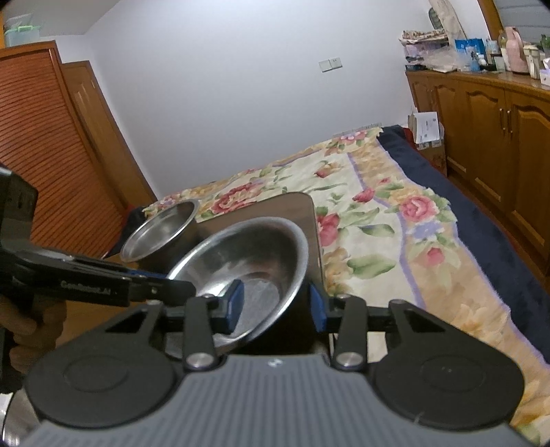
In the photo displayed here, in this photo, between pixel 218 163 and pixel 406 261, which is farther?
pixel 218 163

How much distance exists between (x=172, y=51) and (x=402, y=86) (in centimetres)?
183.7

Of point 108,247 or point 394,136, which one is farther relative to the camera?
point 108,247

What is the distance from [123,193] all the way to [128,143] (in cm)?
107.7

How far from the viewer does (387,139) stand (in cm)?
101.3

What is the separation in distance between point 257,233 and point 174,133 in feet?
6.973

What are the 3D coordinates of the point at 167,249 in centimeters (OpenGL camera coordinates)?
(-11.8, -2.4, -25.8)

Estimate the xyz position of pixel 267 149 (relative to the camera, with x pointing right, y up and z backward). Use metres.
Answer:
(-0.076, 0.628, -1.986)

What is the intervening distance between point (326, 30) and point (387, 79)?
0.597 meters

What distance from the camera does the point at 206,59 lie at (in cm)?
160.9

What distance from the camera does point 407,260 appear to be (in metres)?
0.485

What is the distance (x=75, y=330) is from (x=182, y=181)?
2.105 m

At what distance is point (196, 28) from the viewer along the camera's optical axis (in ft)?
4.791

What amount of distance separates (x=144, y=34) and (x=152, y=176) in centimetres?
135.8

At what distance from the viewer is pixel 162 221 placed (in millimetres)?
347

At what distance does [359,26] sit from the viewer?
1.380 metres

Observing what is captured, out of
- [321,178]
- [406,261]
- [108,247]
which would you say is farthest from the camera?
[108,247]

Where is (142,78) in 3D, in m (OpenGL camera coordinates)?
(-1.137, 1.267, -1.678)

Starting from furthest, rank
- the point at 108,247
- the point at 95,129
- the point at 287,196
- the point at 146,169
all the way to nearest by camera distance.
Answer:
1. the point at 146,169
2. the point at 95,129
3. the point at 108,247
4. the point at 287,196

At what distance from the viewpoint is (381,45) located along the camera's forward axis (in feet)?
4.705

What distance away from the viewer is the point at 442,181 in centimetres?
67.7

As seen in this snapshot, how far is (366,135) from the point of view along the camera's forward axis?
111.8 centimetres

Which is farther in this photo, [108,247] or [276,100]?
[276,100]
